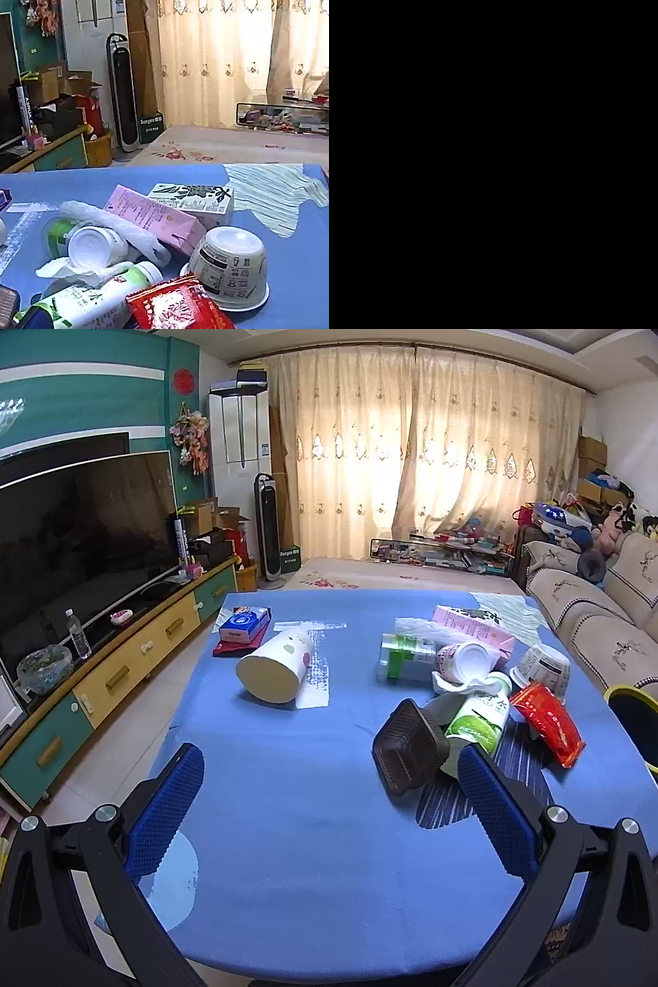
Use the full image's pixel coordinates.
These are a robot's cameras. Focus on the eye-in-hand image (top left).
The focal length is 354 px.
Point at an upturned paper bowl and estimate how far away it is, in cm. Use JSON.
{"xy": [231, 263], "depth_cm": 31.8}
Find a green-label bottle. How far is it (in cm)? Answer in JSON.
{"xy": [89, 315], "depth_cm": 28.3}
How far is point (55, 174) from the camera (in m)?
0.62
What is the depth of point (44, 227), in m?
0.41
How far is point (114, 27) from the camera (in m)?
2.42
